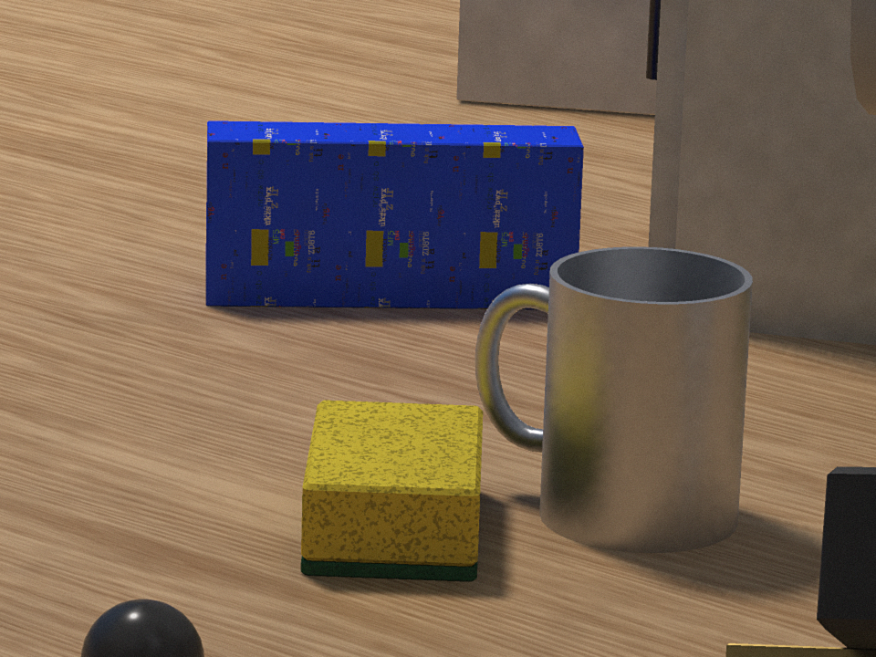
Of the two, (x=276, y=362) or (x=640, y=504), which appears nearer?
(x=640, y=504)

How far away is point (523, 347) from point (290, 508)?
0.818 feet

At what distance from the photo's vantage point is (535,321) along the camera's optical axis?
164.9 centimetres

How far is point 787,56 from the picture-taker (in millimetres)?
1600

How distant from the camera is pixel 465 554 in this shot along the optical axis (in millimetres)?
1314

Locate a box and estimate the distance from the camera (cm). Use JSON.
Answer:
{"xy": [386, 213], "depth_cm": 164.7}

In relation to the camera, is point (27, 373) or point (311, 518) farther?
point (27, 373)

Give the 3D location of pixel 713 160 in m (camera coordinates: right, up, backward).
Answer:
(0.131, 0.080, -1.623)

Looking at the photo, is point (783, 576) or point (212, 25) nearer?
point (783, 576)

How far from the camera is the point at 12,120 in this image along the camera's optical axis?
2.00 meters

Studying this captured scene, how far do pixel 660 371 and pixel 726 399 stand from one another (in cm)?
3.5

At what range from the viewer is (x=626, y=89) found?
2052 mm

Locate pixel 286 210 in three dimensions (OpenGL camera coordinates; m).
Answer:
(-0.073, 0.057, -1.643)

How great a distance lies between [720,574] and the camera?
1.33m

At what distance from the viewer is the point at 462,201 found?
1.65 meters

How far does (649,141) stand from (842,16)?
41.6 centimetres

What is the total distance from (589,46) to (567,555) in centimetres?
74.6

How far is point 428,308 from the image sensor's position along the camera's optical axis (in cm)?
166.3
